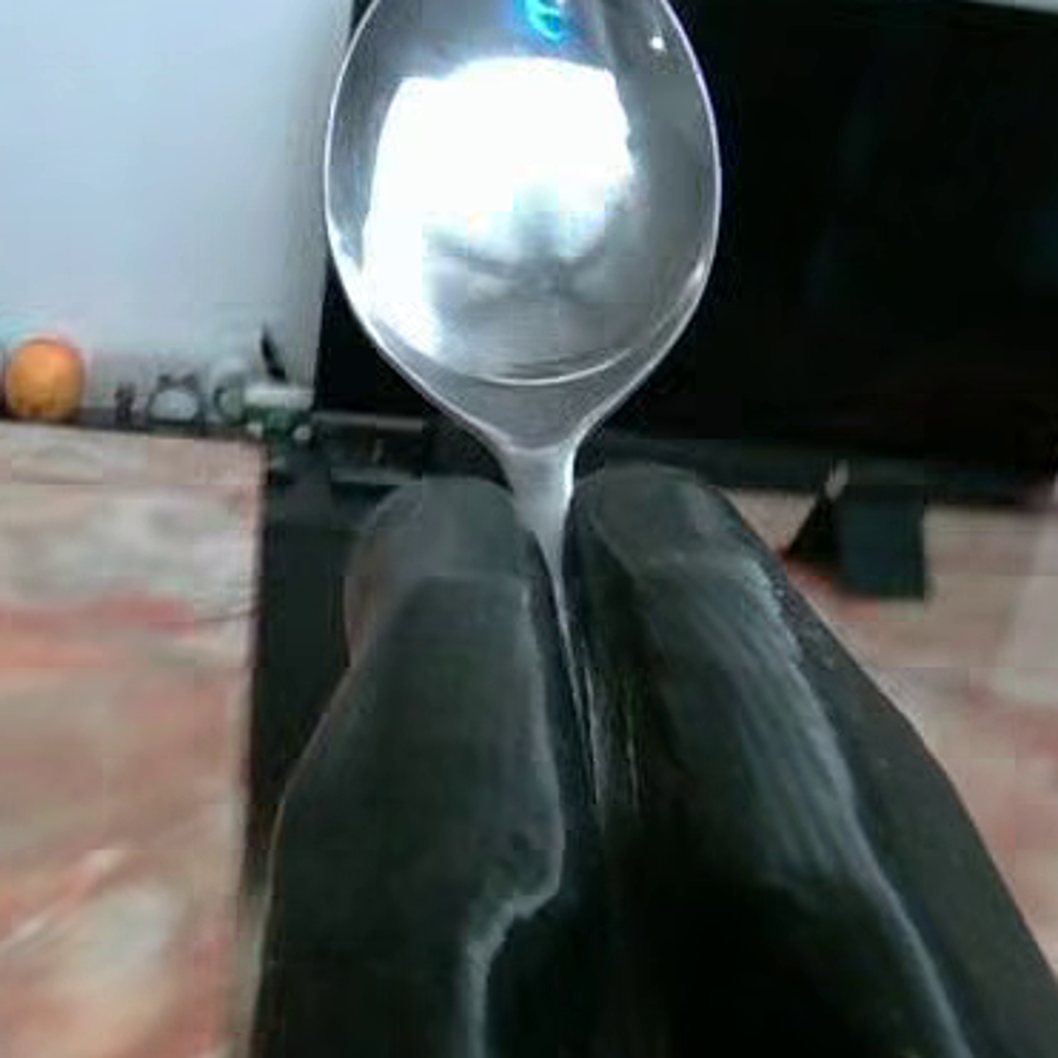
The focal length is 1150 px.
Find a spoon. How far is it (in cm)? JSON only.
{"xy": [520, 138], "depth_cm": 11.5}
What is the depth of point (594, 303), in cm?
11.4
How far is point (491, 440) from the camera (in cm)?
11.0
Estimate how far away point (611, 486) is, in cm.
9.0
